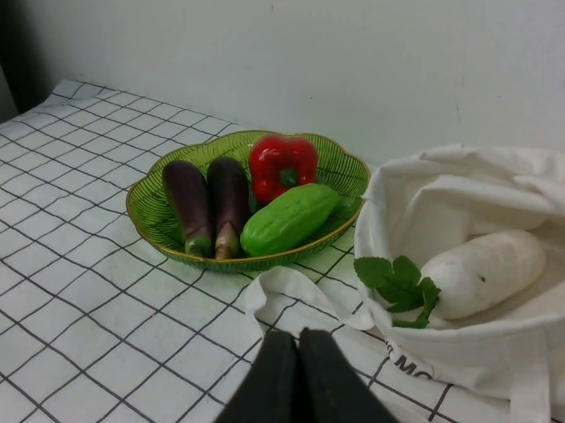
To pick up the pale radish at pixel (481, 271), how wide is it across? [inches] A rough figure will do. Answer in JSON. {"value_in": 2}
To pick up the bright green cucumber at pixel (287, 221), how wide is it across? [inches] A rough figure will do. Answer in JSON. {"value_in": 2}
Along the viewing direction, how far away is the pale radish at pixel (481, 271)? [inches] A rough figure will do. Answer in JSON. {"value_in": 16}
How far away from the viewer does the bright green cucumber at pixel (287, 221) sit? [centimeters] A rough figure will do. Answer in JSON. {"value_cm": 49}
